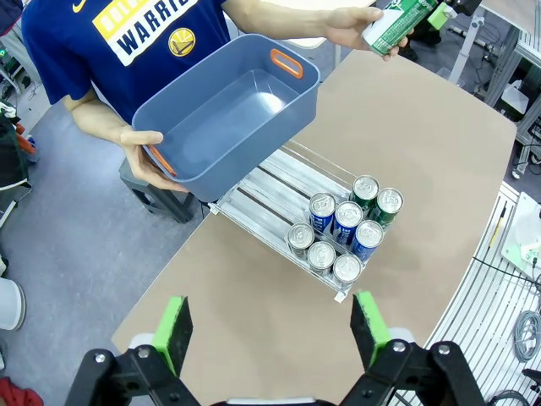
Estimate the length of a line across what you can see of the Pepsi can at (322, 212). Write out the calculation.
Actual span ≈ 4.4 cm
Edges: (310, 212), (334, 212)
Span in pixels = 334 - 310 = 24 px
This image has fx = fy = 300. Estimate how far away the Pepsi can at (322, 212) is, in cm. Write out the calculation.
Distance from the camera = focal length * actual span / span in pixels = 300 * 4.4 / 24 = 55.0 cm
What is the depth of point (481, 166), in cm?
68.9
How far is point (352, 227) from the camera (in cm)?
54.4
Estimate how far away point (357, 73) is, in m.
0.849
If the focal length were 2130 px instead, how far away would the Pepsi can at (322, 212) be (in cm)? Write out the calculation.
Distance from the camera = focal length * actual span / span in pixels = 2130 * 4.4 / 24 = 390.5 cm
